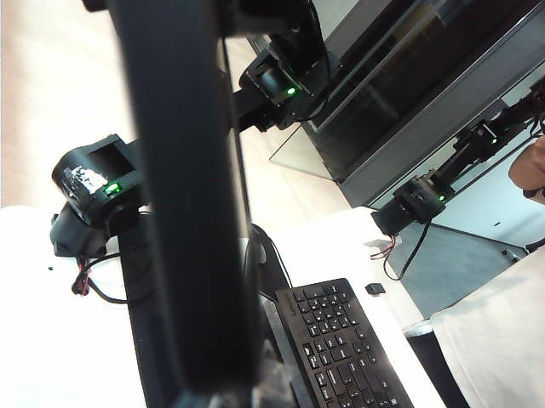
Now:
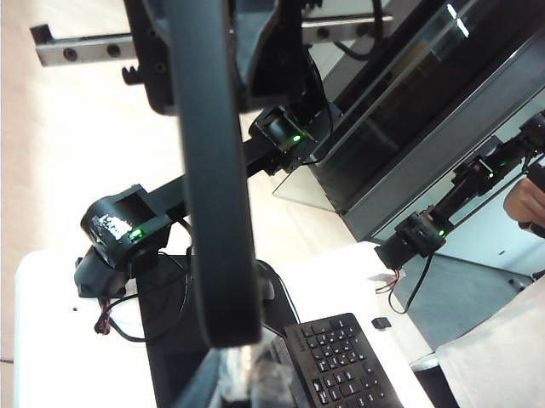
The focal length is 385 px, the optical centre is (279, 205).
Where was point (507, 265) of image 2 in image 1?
[501, 237]
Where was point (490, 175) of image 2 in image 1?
[494, 141]
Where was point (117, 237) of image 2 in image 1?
[92, 191]
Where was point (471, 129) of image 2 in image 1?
[474, 97]
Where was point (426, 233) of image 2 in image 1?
[425, 198]
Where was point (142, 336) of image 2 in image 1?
[124, 297]
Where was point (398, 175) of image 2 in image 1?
[397, 143]
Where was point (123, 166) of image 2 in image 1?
[114, 127]
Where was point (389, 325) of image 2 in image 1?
[383, 291]
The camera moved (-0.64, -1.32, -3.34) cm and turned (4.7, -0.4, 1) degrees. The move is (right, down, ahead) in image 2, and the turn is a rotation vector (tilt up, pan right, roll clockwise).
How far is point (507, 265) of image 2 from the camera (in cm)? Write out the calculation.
In image 1: (501, 237)
Lens distortion: small
Corrected for the turn = (501, 237) rotated by (-4.7, 0.4, -1) degrees = (508, 265)
Disparity in x = 508 − 507 = 1 px, too small to triangulate
Depth ≈ 481.7 cm
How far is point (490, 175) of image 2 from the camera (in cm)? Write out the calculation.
In image 1: (494, 141)
Lens distortion: small
Corrected for the turn = (494, 141) rotated by (-4.7, 0.4, -1) degrees = (494, 169)
Disparity in y = 169 − 175 = -6 px, too small to triangulate
Depth ≈ 77.6 cm
